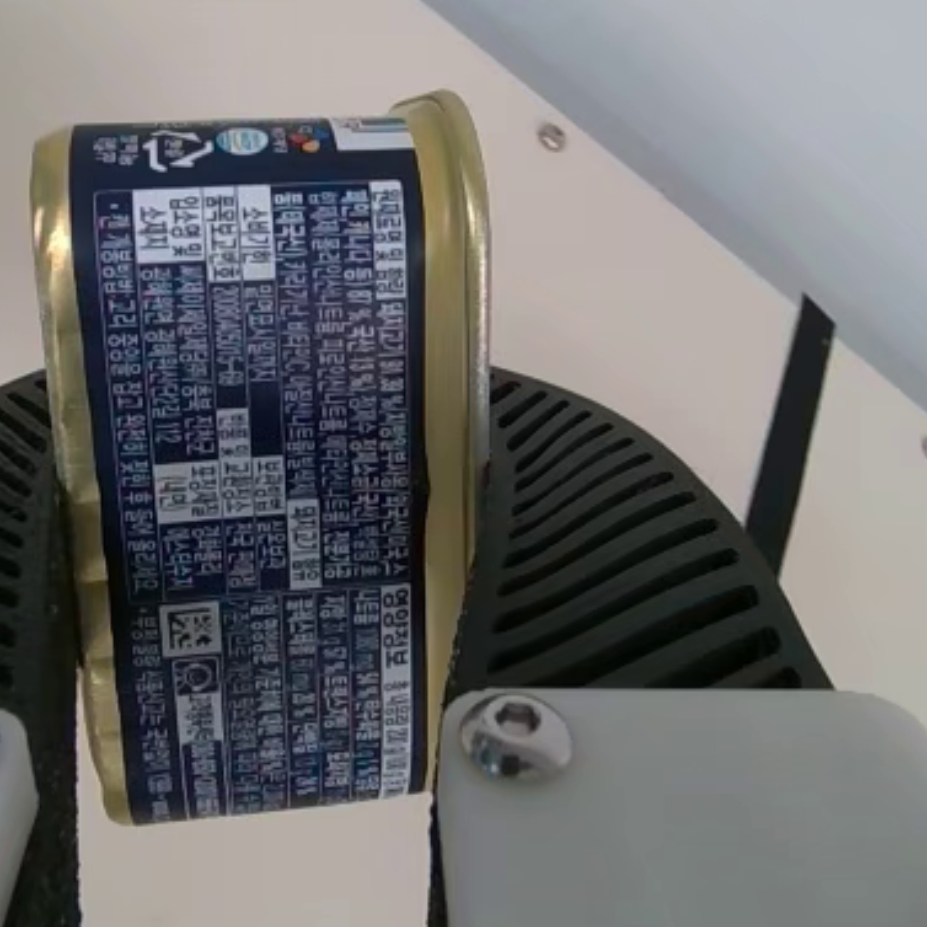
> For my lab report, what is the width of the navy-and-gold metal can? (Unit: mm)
45 millimeters
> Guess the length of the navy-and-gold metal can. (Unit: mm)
78 millimeters
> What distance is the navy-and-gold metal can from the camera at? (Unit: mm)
105 millimeters
